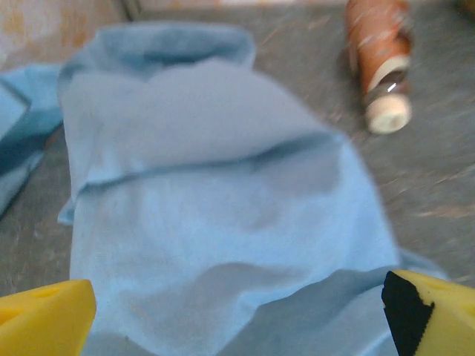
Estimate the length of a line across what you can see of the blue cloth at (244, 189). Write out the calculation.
Physical size: about 17.1 cm
Opposite edges: (71, 189), (374, 189)
Size in pixels = 374 - 71 = 303 px
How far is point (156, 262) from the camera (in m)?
0.153
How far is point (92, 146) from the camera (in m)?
0.171
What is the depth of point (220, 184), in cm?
15.3
